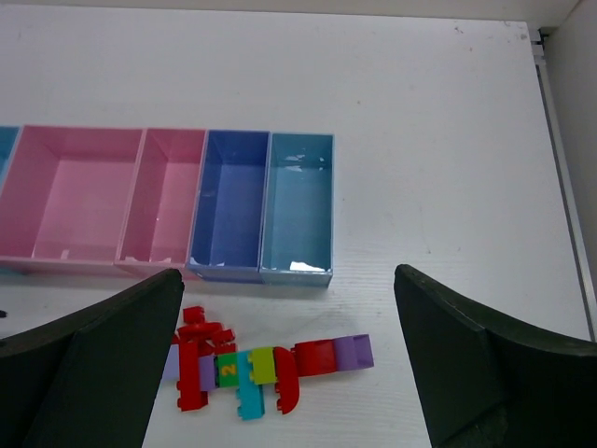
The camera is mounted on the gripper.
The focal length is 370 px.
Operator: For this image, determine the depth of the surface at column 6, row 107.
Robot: Around 52.8 centimetres
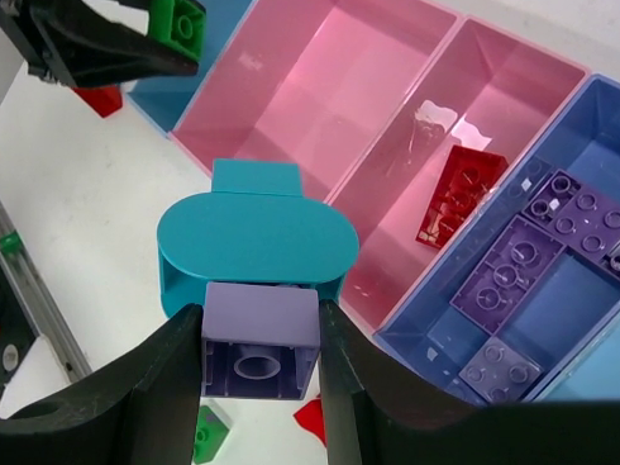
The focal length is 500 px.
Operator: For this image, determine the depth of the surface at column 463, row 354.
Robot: Around 31.0 centimetres
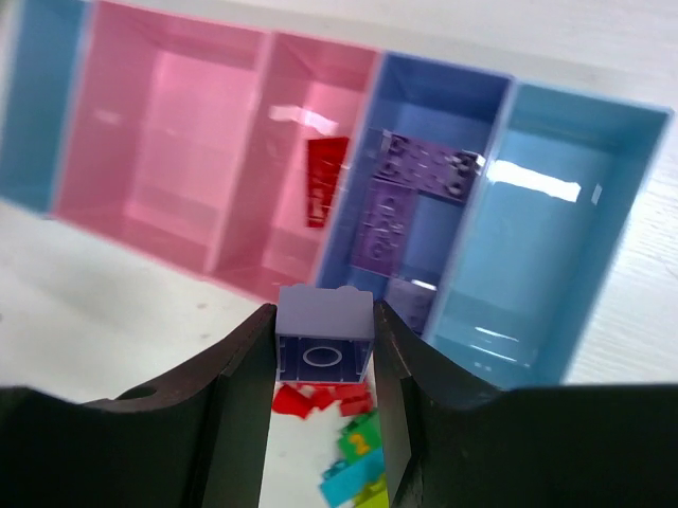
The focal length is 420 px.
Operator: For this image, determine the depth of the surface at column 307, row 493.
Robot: Around 34.5 centimetres
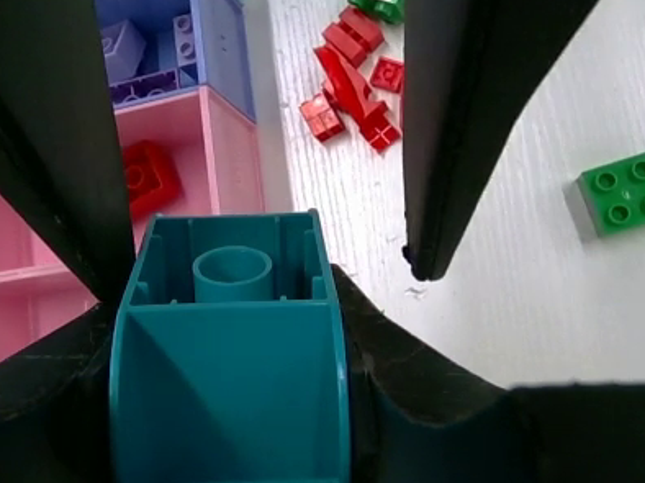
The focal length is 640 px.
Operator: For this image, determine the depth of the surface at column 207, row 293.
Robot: Around 10.2 centimetres
